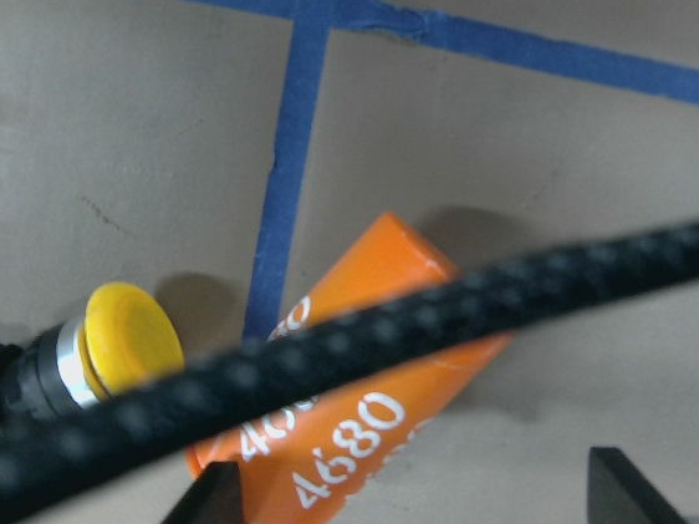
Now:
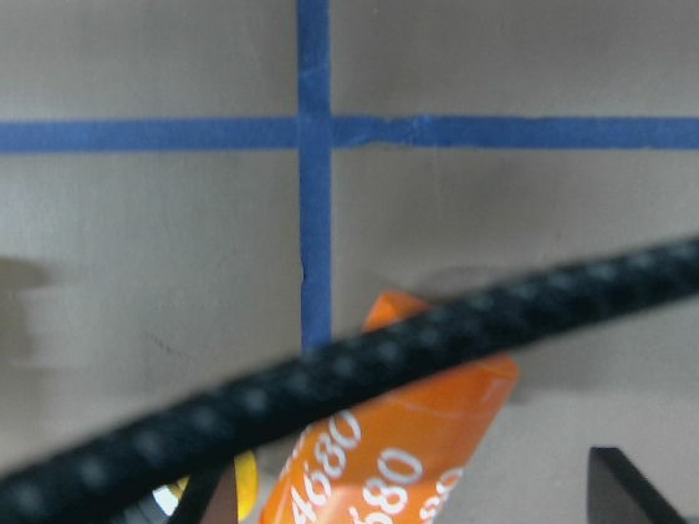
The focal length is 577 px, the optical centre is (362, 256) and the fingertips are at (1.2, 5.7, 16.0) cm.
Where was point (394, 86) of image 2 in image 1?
out of view
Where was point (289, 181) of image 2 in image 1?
[277, 54]
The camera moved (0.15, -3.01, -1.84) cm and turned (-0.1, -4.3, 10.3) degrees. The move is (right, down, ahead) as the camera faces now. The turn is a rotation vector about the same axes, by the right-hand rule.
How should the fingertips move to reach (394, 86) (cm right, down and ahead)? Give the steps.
In image 1: out of view, so can't triangulate
Depth by eye ~ 18.1 cm
Right of the camera = (x - centre x) * depth / focal length = (394 - 362) * 18.1 / 577 = 1.0 cm
Down from the camera = (y - centre y) * depth / focal length = (86 - 256) * 18.1 / 577 = -5.3 cm
Offset = (right, down, depth) - fingertips = (1.0, -5.3, 18.1) - (1.2, 5.7, 16.0) = (-0.2, -11.0, 2.1) cm
Is that point where the fingertips would close? no
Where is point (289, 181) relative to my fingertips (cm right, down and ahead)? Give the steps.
In image 1: (277, 54)
Lens distortion: small
With the camera's turn undone = (277, 54) rotated by (0.1, 4.3, -10.3) degrees = (286, 69)
Shift in y = 69 - 181 = -112 px
Pixels from centre = 69 - 256 = -187 px
Depth = (focal length * move down - pixels from centre * move ahead) / shift = (577 * (-3.01) - (-187) * (-1.84)) / (-112) = (-1736.77 - 344.08) / (-112) = -2080.85 / (-112) = 18.6 cm
Right of the camera = (x - centre x) * depth / focal length = (289 - 362) * 18.6 / 577 = -2.4 cm
Down from the camera = (y - centre y) * depth / focal length = (181 - 256) * 18.6 / 577 = -2.4 cm
Offset = (right, down, depth) - fingertips = (-2.4, -2.4, 18.6) - (1.2, 5.7, 16.0) = (-3.6, -8.1, 2.6) cm
Is that point where the fingertips would close? no
